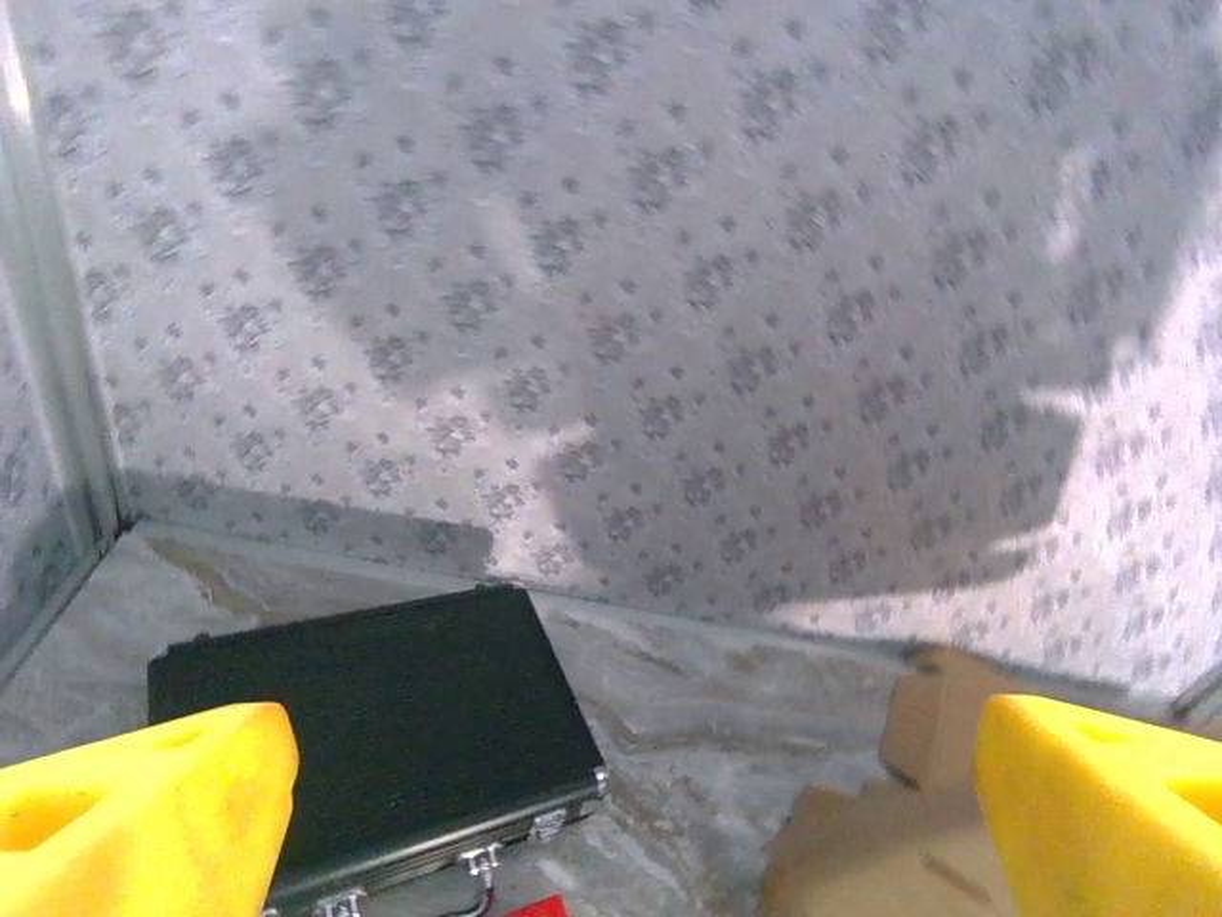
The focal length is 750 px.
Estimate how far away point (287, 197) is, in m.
0.531
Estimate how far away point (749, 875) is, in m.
0.588
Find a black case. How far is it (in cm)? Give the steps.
Pixel: (447, 746)
Edges: (336, 615), (419, 873)
Size in pixels = √((419 − 336)² + (873 − 615)²) = 271 px
True size ≈ 20.5 cm
Depth = focal length × true size ÷ size in pixels = 750 × 20.5 ÷ 271 = 56.7 cm
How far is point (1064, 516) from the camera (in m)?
0.707
